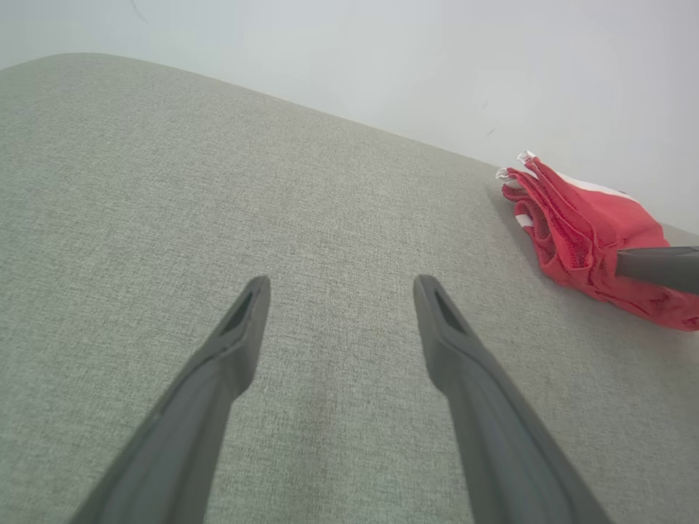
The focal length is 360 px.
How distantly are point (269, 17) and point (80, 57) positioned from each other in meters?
0.261

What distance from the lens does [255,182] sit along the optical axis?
0.265 meters

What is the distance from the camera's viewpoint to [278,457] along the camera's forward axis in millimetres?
151

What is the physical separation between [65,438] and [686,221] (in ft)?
3.273

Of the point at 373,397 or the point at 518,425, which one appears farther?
the point at 373,397

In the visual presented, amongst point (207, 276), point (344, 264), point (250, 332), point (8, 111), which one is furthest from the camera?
point (8, 111)

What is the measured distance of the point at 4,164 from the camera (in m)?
0.216

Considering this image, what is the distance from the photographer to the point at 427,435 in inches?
6.88

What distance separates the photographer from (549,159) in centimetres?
64.2

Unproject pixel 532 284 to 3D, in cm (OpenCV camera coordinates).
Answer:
(14.1, 1.7, 27.3)

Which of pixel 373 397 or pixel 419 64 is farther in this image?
pixel 419 64

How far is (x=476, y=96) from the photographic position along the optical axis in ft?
1.913

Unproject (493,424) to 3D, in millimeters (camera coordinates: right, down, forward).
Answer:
(27, 30, 64)

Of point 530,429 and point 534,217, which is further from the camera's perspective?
point 534,217

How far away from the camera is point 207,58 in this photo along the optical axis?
1.801ft

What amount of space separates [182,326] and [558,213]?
289 mm

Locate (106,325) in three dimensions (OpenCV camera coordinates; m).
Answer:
(-0.119, 0.031, 0.164)

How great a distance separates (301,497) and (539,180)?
1.026 ft

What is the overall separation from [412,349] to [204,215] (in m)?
0.156

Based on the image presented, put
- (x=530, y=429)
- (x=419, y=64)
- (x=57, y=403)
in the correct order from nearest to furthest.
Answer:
(x=530, y=429), (x=57, y=403), (x=419, y=64)

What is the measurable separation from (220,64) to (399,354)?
0.561 meters

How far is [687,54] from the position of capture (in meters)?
0.535

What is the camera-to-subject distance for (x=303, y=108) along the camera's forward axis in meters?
0.413
